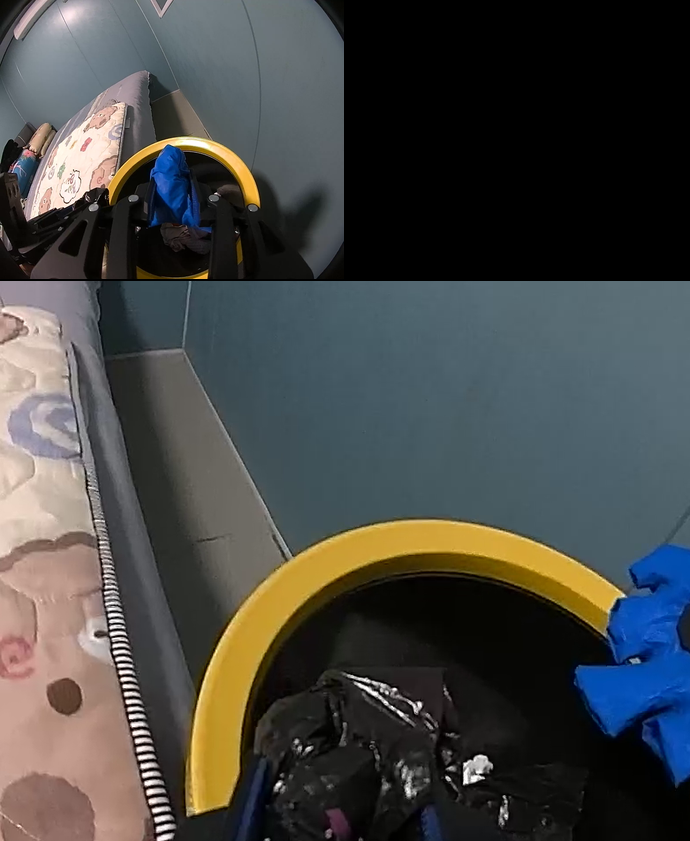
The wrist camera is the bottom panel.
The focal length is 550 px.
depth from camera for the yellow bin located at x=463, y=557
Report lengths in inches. 11.1in
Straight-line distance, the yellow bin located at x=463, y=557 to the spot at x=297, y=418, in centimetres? 68.5cm
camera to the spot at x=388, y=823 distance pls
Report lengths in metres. 0.104m
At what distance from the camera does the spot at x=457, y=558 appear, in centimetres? 28.2cm
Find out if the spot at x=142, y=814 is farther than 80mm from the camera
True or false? True
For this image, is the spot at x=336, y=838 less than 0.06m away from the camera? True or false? False
